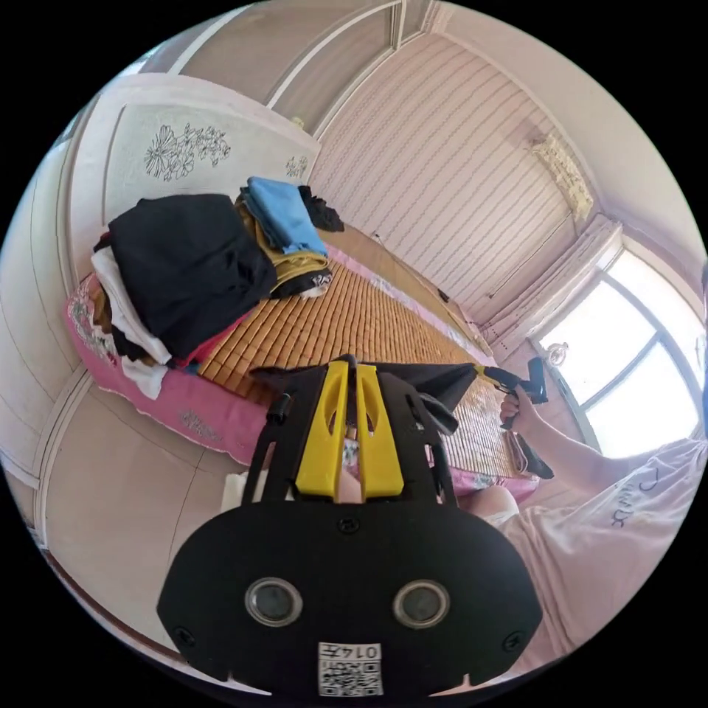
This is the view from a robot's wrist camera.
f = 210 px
The camera's distance to the spot at 278,257 comes out to 49.1cm.
